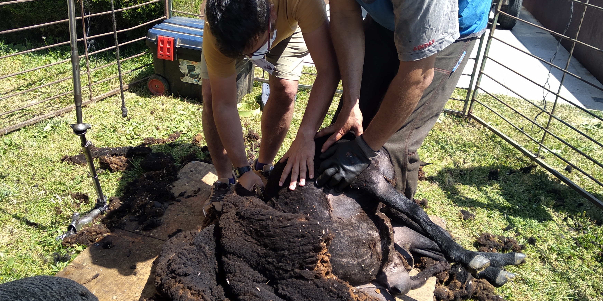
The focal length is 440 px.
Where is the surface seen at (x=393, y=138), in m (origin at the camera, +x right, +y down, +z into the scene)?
(0.55, -0.07, 2.62)

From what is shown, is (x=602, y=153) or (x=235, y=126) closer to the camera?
(x=235, y=126)

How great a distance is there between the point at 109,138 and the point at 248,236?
3.08 metres

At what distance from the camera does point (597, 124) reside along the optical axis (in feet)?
18.8

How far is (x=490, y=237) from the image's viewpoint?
353cm

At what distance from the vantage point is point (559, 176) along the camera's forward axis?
4439 mm

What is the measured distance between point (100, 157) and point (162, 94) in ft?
5.80

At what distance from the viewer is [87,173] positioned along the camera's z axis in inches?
153

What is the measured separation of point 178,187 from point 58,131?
1825mm

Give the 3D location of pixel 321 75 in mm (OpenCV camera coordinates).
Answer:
(116, -434, 2546)

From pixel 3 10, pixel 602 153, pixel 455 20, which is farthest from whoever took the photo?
pixel 3 10

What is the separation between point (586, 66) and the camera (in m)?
7.73

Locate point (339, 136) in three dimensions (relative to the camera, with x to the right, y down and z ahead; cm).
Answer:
(21, -8, 243)

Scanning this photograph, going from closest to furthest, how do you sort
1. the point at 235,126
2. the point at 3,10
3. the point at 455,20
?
1. the point at 455,20
2. the point at 235,126
3. the point at 3,10

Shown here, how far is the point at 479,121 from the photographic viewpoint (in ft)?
18.1

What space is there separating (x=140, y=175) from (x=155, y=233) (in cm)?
105

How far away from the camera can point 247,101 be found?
18.3 feet

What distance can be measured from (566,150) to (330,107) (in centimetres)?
275

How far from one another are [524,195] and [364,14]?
3790 millimetres

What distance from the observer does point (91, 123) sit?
4.76 meters

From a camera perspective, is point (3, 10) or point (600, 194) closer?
point (600, 194)

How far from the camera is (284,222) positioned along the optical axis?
2.02m
